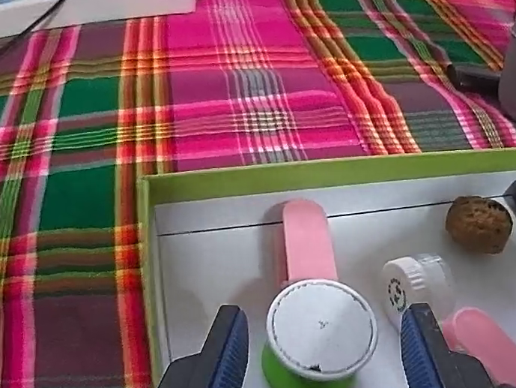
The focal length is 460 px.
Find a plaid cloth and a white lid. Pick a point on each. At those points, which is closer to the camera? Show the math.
Plaid cloth: at (296, 60), depth ~ 29.2 cm
White lid: at (321, 327), depth ~ 13.4 cm
Compare the depths: 13.4 < 29.2
Closer to the camera: white lid
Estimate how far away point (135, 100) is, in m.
0.240
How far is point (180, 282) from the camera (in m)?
0.171
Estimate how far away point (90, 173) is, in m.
0.199
